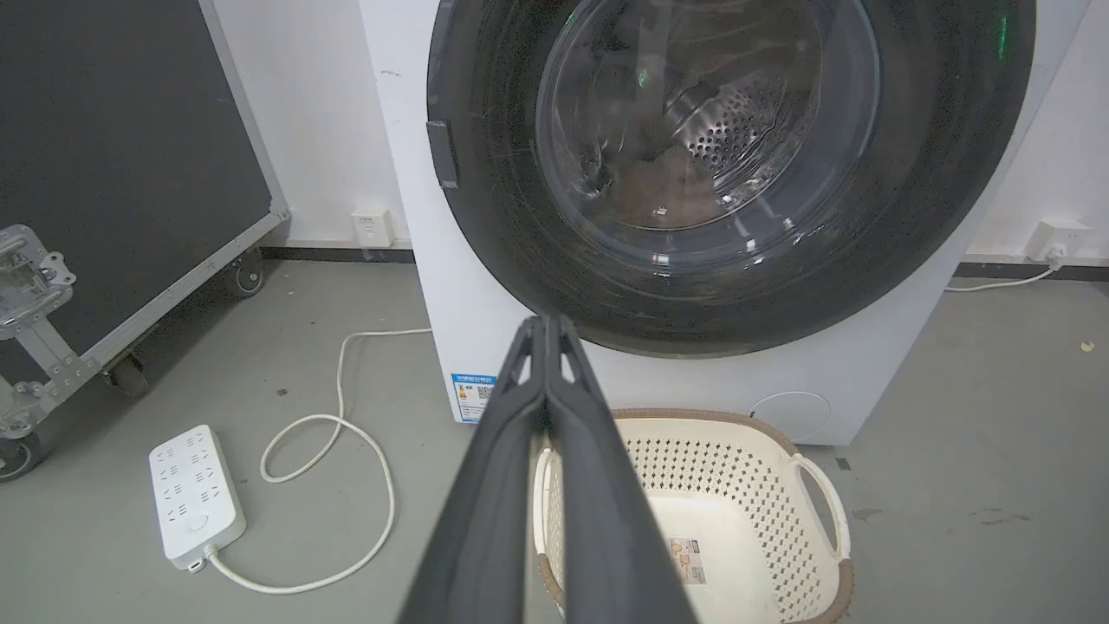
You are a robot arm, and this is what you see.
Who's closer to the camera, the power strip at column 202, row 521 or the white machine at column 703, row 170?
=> white machine
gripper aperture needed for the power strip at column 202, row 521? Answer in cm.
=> 10.7
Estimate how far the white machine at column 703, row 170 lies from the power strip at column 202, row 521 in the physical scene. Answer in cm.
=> 80.7
